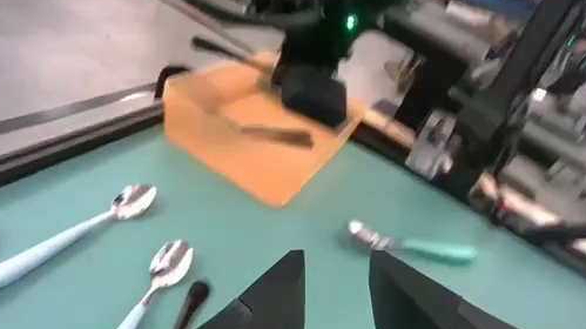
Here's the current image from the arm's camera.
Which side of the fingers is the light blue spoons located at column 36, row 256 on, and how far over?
Left by 8.1 inches
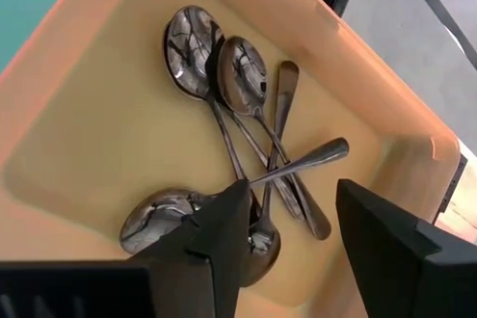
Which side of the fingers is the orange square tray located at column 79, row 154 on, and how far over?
Left by 4.9 inches
